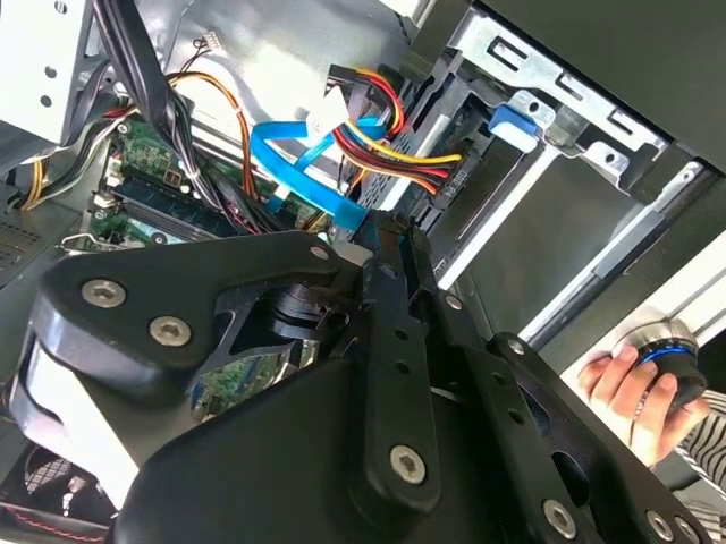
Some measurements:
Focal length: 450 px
How far away does pixel (296, 68) sit from the point where this was shot?

290 millimeters.

Where along the depth axis is the red-yellow-black power connector located at (391, 153), counting from the camera?

165 millimeters.

How far apart are pixel (558, 495) and pixel (528, 512) in real space, point to point?

9 millimeters.

